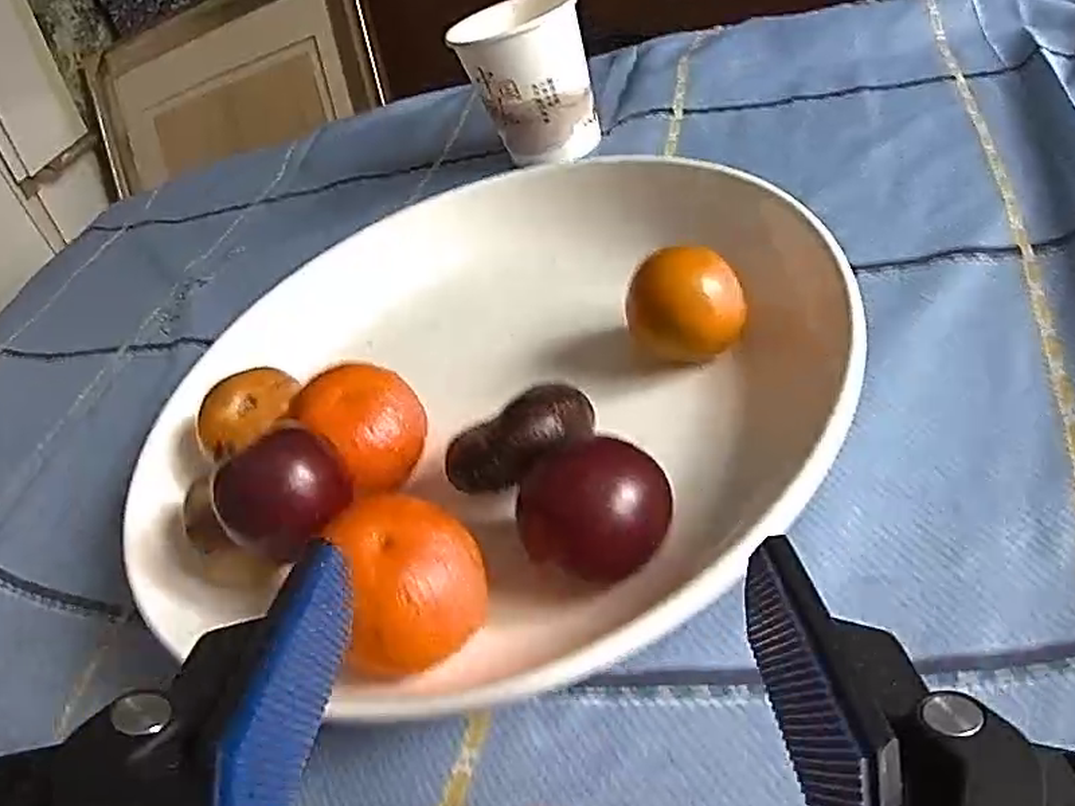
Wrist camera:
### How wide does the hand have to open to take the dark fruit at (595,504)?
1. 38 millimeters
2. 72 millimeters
1

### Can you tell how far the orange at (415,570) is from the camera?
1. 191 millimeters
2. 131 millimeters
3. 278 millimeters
1

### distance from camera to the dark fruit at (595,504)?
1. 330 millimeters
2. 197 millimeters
2

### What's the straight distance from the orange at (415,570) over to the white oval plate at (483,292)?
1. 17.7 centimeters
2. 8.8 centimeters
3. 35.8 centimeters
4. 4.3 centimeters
1

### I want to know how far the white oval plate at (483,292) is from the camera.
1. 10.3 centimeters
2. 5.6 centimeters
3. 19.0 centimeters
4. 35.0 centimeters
4

